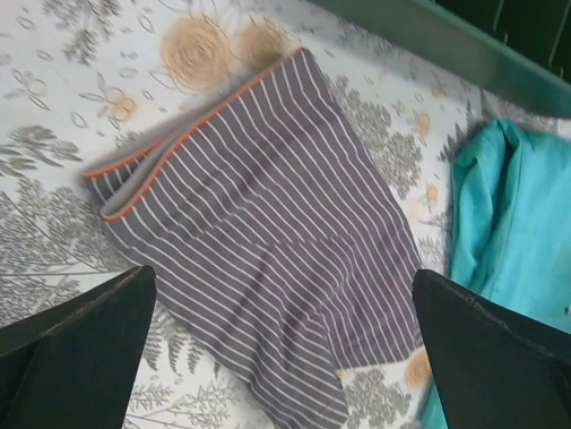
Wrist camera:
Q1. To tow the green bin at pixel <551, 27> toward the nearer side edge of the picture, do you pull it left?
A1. no

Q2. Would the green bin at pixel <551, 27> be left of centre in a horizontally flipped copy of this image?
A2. yes

